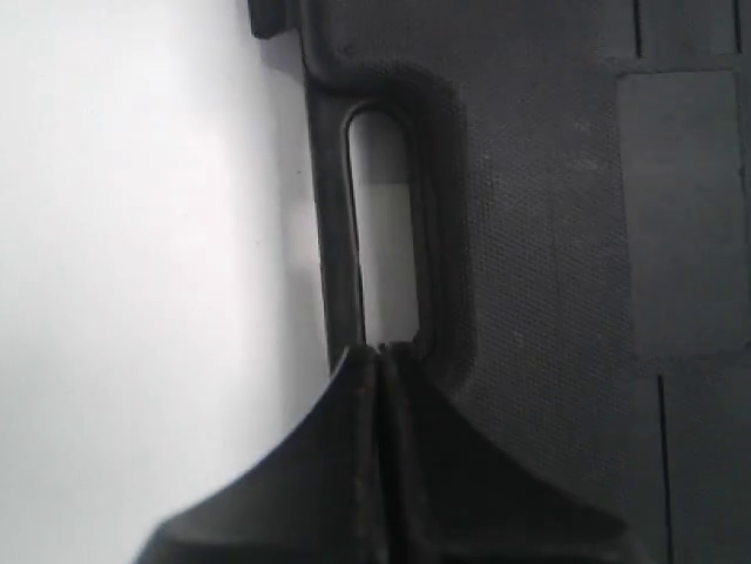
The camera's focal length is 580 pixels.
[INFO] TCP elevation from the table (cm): 12.6
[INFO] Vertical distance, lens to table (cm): 24.2
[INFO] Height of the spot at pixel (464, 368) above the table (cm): 5.8
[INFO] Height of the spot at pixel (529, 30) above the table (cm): 5.8
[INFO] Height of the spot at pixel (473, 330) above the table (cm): 5.9
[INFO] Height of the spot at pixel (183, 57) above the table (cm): 0.0
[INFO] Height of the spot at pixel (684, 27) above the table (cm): 5.9
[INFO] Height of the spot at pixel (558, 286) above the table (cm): 6.0
